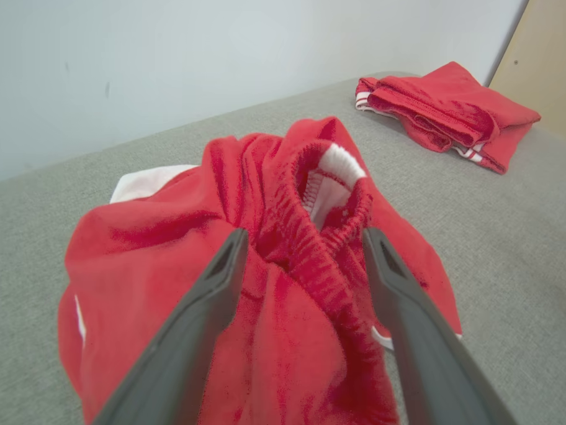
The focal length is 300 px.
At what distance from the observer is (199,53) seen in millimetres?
462

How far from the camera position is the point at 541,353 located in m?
0.166

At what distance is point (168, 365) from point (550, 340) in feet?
0.763

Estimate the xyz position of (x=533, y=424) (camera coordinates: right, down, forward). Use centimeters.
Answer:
(13.4, 11.3, 13.8)

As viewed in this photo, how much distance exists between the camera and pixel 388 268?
3.40 inches

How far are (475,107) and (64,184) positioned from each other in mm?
387

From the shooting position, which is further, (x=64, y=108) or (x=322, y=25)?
(x=322, y=25)

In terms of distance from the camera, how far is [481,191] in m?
0.275

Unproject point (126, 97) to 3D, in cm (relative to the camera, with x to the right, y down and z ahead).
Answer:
(-21.8, -16.0, 43.2)

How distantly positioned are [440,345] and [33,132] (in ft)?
1.618

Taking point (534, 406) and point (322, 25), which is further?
point (322, 25)

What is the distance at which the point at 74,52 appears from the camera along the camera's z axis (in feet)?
1.216

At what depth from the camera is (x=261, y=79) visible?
55.1 cm

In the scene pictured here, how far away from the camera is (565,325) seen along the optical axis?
0.596ft

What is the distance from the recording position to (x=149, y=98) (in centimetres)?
45.3

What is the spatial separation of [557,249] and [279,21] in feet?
1.667

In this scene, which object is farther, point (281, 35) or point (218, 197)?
point (281, 35)
